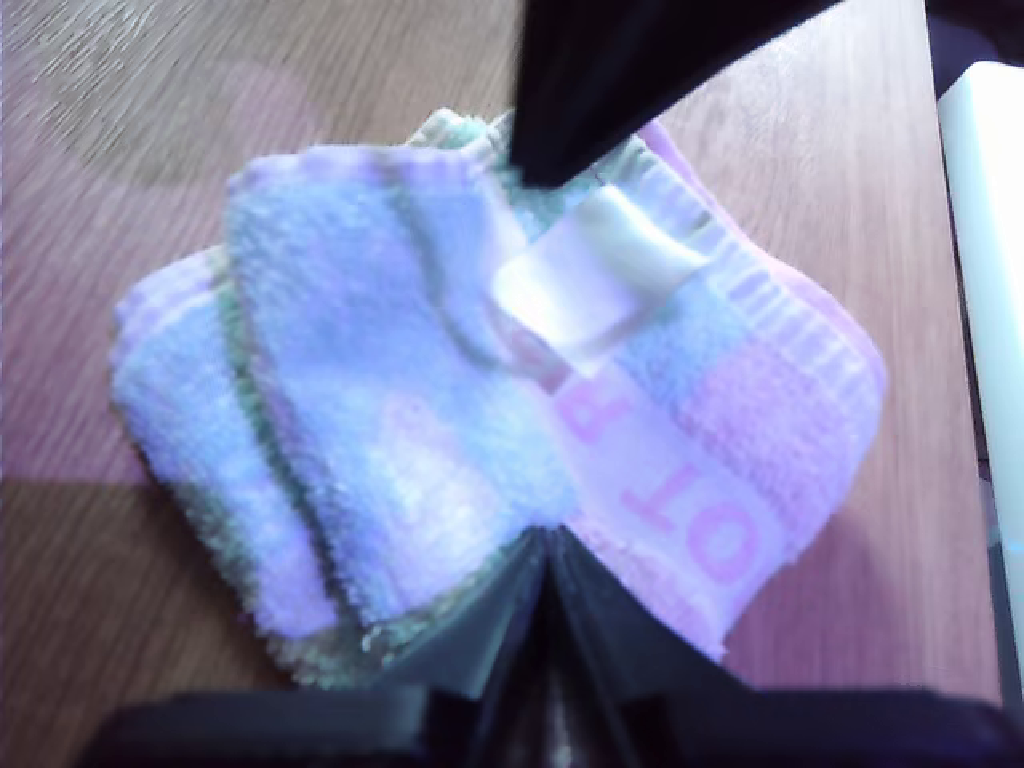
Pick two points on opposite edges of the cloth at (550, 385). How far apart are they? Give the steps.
Physical span ≈ 14.1 cm
Endpoints: (125, 418), (878, 361)
Span in the image = √((878 - 125)² + (418 - 361)²) = 755 px
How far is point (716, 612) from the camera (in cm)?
13.5
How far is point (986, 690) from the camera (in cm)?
16.7
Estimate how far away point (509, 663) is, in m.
0.089
